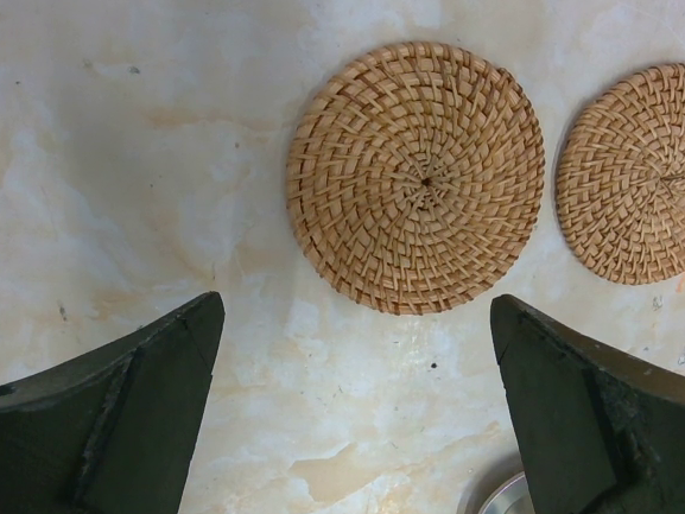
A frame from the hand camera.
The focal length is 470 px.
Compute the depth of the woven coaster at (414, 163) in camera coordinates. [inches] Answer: 7.1 inches
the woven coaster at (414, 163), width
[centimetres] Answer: 10.5 centimetres
